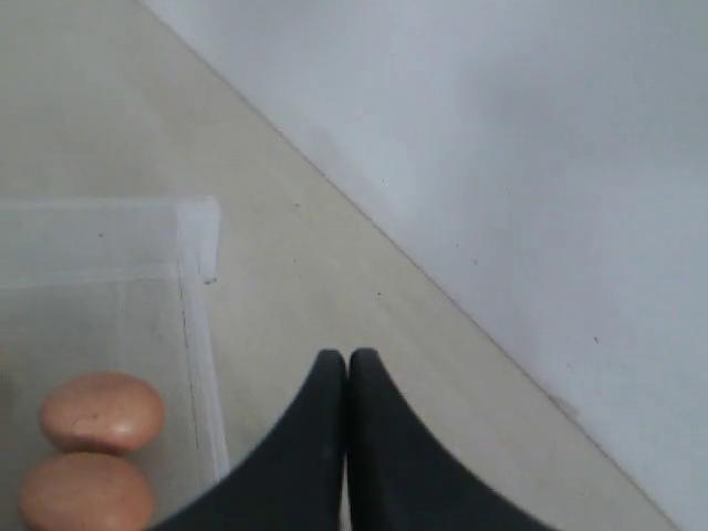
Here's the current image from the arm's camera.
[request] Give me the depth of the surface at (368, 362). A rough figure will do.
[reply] Close to 4 in.
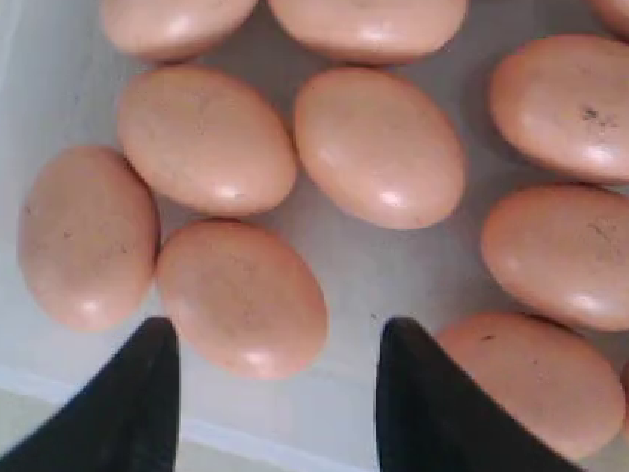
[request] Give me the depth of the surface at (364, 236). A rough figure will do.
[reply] Close to 10 in.
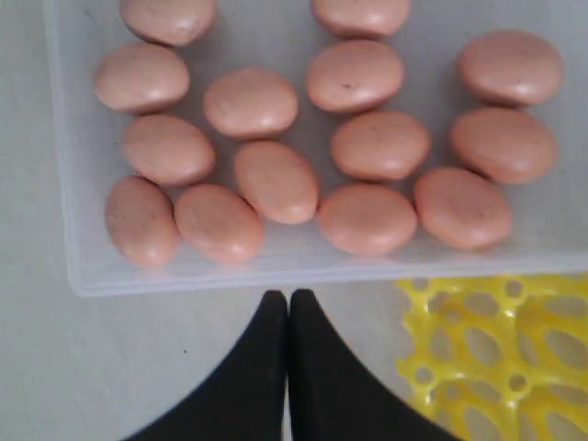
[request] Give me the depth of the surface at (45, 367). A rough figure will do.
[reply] Close to 12 in.
